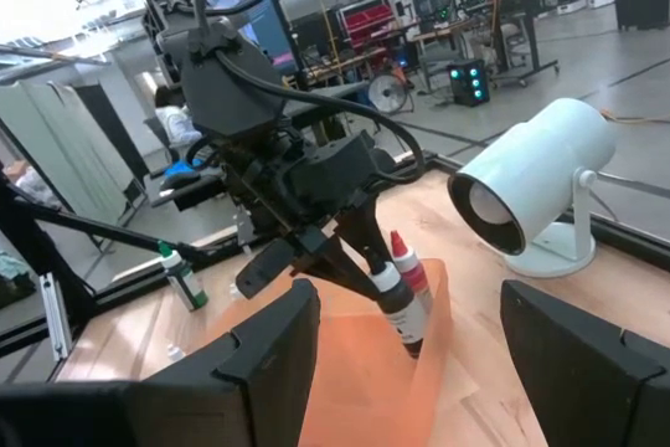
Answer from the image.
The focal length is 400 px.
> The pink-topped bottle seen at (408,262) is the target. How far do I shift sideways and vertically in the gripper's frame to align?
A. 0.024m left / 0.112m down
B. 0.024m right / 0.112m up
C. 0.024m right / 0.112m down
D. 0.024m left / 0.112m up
C
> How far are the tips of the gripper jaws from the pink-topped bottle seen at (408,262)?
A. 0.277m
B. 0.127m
A
